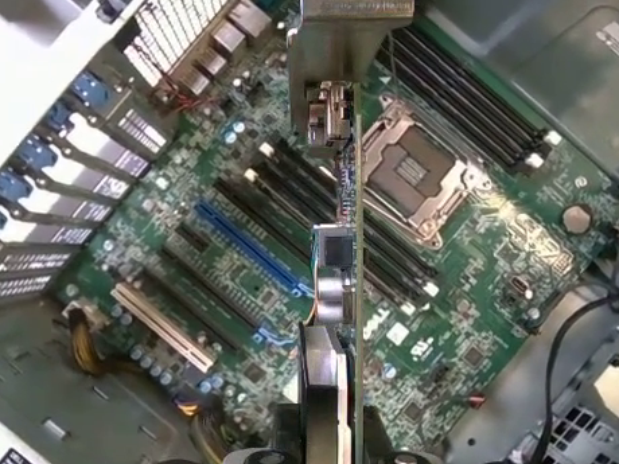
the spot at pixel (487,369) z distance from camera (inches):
15.0
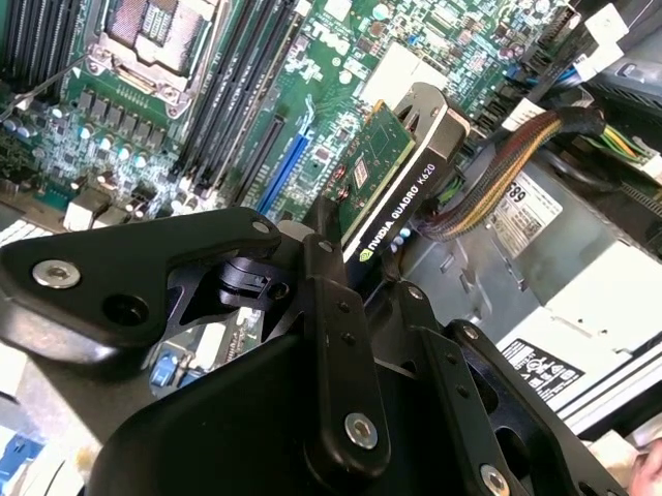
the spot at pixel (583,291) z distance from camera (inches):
7.6
